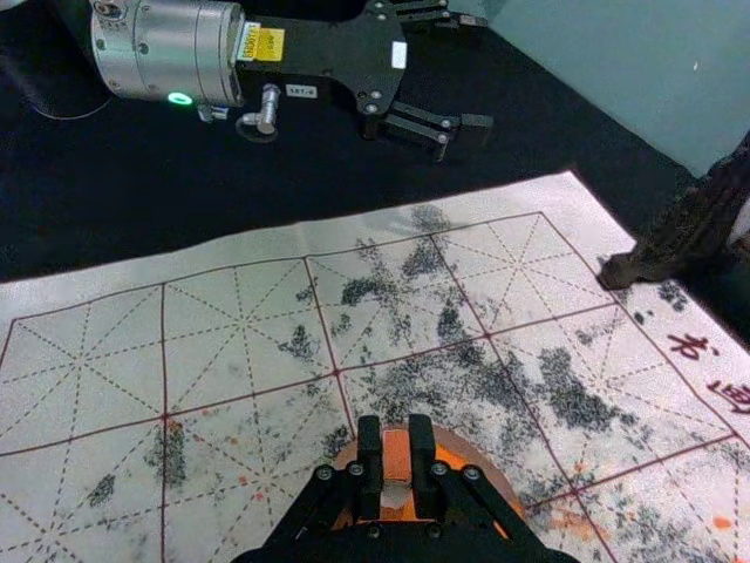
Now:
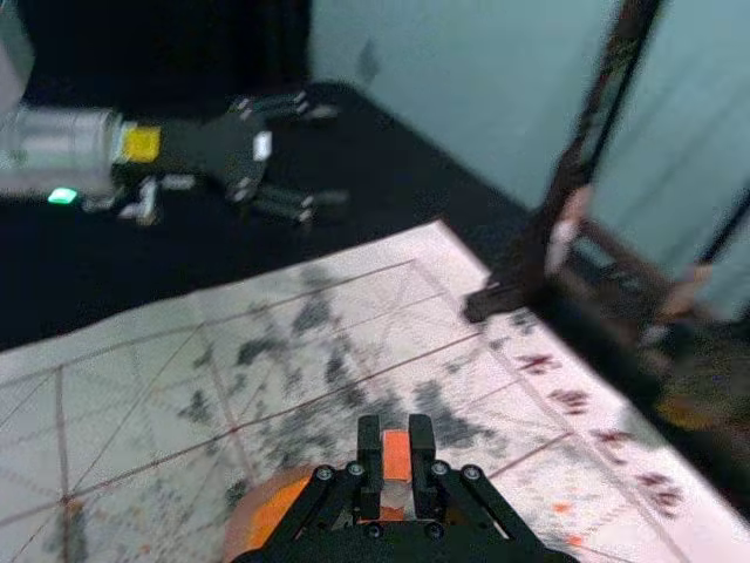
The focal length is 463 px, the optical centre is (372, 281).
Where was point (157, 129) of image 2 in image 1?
[282, 28]
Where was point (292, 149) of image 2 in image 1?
[406, 81]
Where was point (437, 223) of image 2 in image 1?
[571, 173]
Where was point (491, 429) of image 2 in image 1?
[631, 415]
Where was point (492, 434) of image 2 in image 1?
[633, 421]
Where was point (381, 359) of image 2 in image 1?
[501, 317]
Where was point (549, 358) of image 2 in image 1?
[704, 342]
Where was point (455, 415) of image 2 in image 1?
[587, 392]
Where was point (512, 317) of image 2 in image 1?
[658, 289]
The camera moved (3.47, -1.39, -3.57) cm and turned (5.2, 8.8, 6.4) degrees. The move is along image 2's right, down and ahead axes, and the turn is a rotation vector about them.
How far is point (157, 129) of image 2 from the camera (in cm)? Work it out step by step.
Same point in image 1: (282, 28)
Lens distortion: small
Corrected for the turn = (282, 28) rotated by (-5.2, -8.8, -6.4) degrees = (185, 85)
Disparity in y = 85 - 129 = -44 px
Pixels from centre = 85 - 281 = -196 px
Depth = (focal length · move down - pixels from centre · move ahead) / disparity = (463 · (-1.39) - (-196) · (-3.57)) / (-44) = (-643.57 - 699.72) / (-44) = -1343.29 / (-44) = 30.5 cm
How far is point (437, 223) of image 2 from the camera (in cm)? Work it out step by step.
Same point in image 1: (571, 173)
Lens distortion: small
Corrected for the turn = (571, 173) rotated by (-5.2, -8.8, -6.4) degrees = (479, 205)
Disparity in x = 479 - 437 = 42 px
Pixels from centre = 479 - 372 = 107 px
Depth = (focal length · move right - pixels from centre · move ahead) / disparity = (463 · 3.47 - 107 · (-3.57)) / 42 = (1606.61 - (-381.99)) / 42 = 1988.6 / 42 = 47.3 cm
